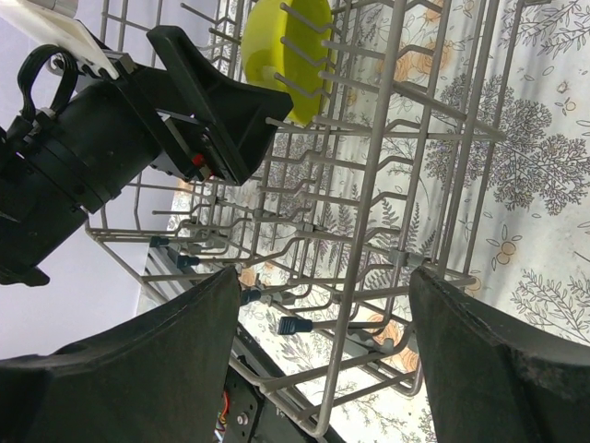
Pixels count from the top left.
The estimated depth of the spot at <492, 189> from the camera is 0.275 m.
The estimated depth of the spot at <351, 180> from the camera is 0.380 m.
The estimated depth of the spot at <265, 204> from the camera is 0.483 m.
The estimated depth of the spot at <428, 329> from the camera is 0.117 m.
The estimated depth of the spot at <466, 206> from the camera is 0.289 m.
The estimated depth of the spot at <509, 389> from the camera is 0.064 m.
